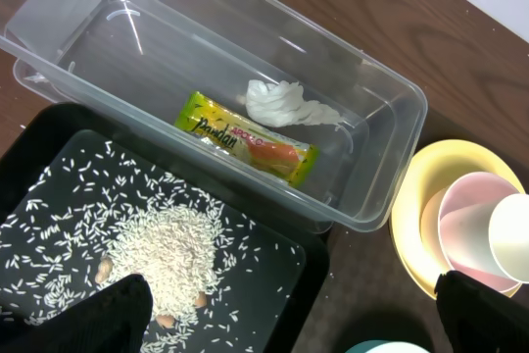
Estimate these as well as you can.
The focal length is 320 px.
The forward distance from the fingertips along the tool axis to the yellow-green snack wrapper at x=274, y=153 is 217 millimetres.
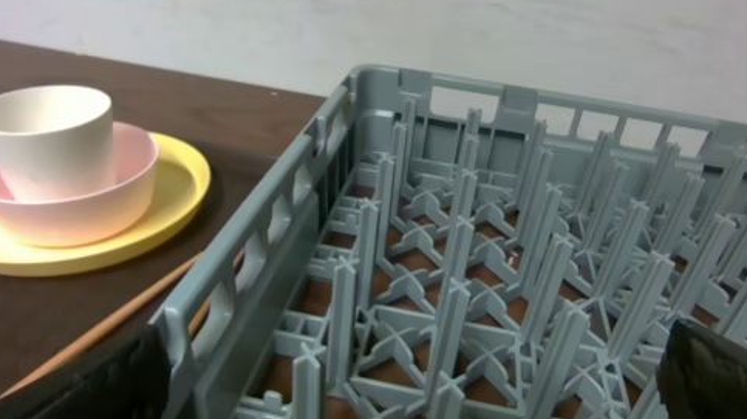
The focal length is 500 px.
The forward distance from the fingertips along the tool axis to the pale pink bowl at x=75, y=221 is 211 millimetres.
